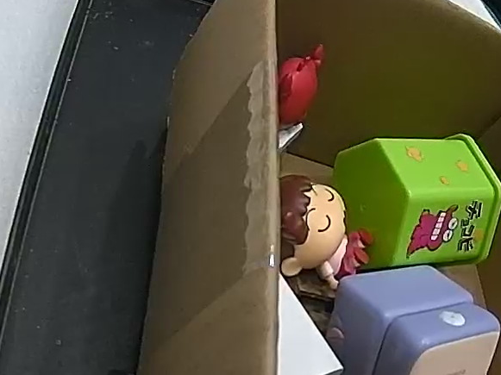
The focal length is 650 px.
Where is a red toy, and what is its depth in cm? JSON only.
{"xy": [297, 78], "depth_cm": 21.7}
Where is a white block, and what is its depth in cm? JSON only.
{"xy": [302, 350], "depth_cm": 19.5}
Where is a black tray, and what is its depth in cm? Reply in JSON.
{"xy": [70, 195], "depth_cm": 23.1}
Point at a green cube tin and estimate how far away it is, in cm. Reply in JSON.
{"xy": [418, 199], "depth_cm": 21.6}
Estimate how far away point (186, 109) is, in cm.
19.8
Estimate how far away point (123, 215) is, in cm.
23.4
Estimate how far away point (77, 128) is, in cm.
25.0
